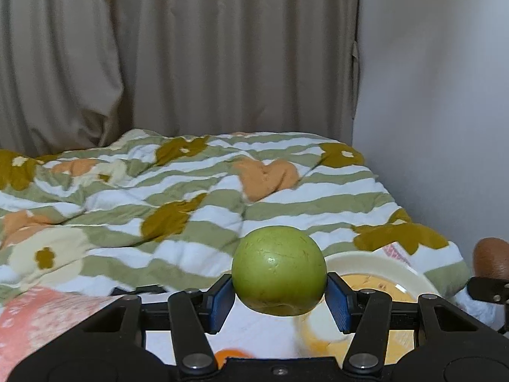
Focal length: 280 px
To tow the green round fruit located at (279, 268) over to the brown fruit located at (497, 258), which way should the robot drag it, left or right?
right

When the brown fruit located at (497, 258) and the green round fruit located at (279, 268) are slid together sideways, which edge of the brown fruit located at (497, 258) makes contact, right or left?
left

